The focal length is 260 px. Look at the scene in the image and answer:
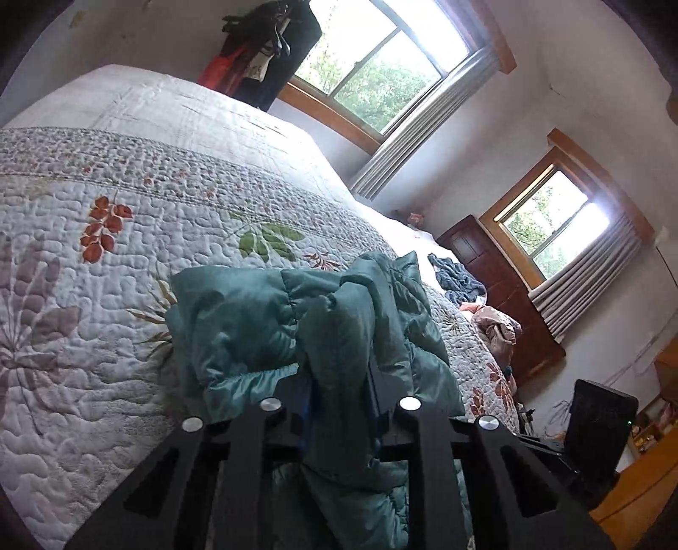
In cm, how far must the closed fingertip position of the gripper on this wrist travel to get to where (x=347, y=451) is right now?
5.0

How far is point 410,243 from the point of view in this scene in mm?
2102

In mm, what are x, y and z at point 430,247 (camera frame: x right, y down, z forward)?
(882, -389, 2366)

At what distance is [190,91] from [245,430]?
97.0 cm

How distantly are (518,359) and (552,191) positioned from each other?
1839mm

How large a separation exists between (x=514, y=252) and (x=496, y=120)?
148.8 centimetres

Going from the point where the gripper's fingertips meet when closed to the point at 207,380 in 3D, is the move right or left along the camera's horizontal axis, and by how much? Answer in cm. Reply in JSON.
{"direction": "left", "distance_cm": 8.2}

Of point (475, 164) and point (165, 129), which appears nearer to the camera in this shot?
point (165, 129)

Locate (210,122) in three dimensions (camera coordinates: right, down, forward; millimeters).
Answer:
(-327, -425, 509)

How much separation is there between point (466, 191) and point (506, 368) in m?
2.128

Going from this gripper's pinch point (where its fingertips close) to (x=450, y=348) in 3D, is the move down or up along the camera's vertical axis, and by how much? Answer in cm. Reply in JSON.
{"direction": "down", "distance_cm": 10.3}

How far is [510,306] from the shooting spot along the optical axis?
211.5 cm

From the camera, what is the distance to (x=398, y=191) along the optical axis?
2565mm

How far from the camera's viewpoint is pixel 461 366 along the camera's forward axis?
0.505 m

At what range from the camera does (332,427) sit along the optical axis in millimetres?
97

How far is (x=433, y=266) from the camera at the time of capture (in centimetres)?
209.9

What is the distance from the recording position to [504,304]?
7.082 ft

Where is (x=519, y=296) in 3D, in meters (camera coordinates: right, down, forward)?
(1.737, 0.082, 2.059)

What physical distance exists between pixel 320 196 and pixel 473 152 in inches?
107.78

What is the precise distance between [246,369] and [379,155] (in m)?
2.255

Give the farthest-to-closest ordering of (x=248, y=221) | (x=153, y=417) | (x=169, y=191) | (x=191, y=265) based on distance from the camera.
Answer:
1. (x=248, y=221)
2. (x=169, y=191)
3. (x=191, y=265)
4. (x=153, y=417)

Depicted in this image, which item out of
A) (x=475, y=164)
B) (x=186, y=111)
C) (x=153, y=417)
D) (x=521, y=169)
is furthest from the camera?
(x=475, y=164)

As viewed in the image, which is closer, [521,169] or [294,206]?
[294,206]

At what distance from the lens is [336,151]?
6.497 ft

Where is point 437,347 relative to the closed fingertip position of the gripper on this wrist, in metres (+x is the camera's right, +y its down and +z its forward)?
(0.088, 0.018, 0.084)

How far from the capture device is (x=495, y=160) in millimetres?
2335

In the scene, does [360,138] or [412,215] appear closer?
[360,138]
